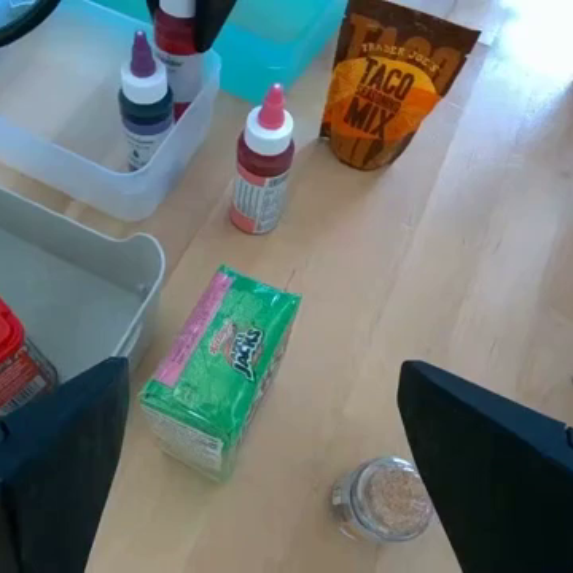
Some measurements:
Suppose an object were set at the exact midpoint of the red-capped bottle at pixel 258,199 and the taco-mix pouch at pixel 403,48. Would it show up right of the red-capped bottle at pixel 258,199 in the image? yes
Looking from the bottom of the picture upward, is the red-capped bottle at pixel 258,199 seen later than the taco-mix pouch? no
In the camera's view, shifting the gripper which way, left or right, would narrow the sideways gap to the taco-mix pouch? right
